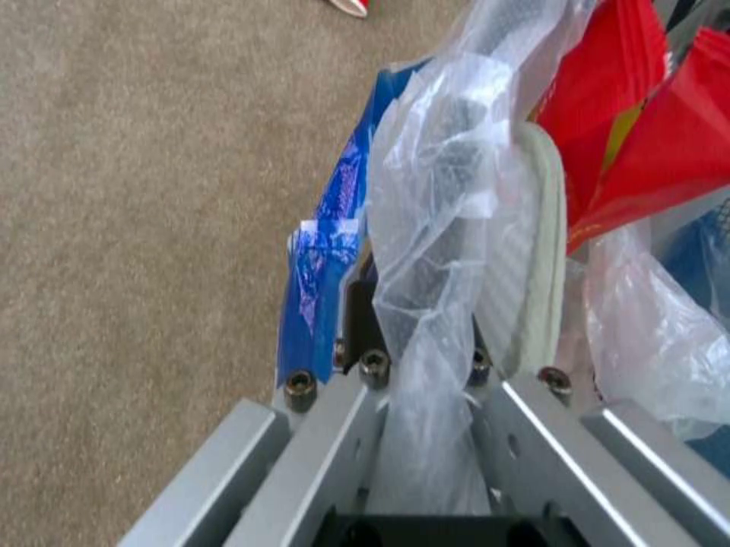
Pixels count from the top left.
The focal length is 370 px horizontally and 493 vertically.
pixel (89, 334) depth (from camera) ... 33.4 centimeters
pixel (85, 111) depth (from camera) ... 39.9 centimeters
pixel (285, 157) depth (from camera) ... 42.8 centimeters
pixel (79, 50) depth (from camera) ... 42.0 centimeters
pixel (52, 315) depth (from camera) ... 33.2 centimeters
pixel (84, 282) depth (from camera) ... 34.6 centimeters
